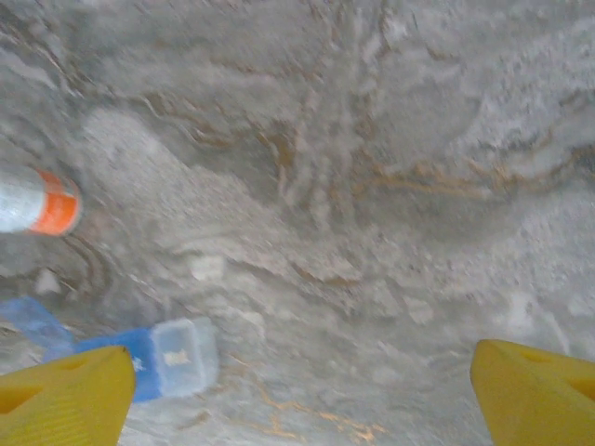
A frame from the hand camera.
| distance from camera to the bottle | 22.5 cm |
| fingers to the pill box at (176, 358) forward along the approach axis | 7.9 cm |
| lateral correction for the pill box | left 6.8 cm |
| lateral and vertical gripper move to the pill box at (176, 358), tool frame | left 6.8 cm, down 8.0 cm |
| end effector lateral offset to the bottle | left 16.4 cm |
